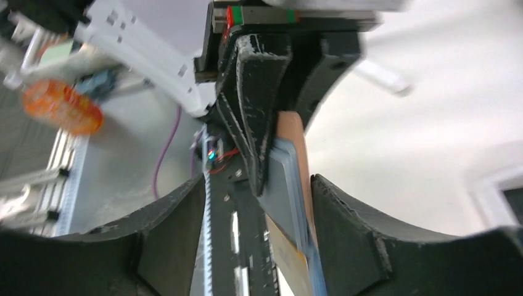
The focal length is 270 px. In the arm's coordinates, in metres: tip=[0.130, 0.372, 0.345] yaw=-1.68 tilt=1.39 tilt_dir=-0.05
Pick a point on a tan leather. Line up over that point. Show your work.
Tan leather: pixel (289, 129)
Where the gripper would land: (269, 193)
Offset right in the picture ≈ 0.022 m
Offset up in the picture ≈ 0.021 m
Picture right, in the arm's axes = (cos(yaw), sin(yaw)) = (cos(-1.68), sin(-1.68)) = (-0.109, -0.994)
Picture up, in the arm's axes = (-sin(yaw), cos(yaw)) = (0.994, -0.109)
Move = offset right × picture right + offset up × picture up = 0.022 × (-0.109, -0.994) + 0.021 × (0.994, -0.109) = (0.018, -0.024) m
Target = tip + move = (0.130, 0.372) + (0.018, -0.024) = (0.148, 0.348) m
Distance to move = √(0.018² + (-0.024)²) = 0.030 m
Already lined up (within 0.02 m)? 0.030 ≥ 0.02, so no
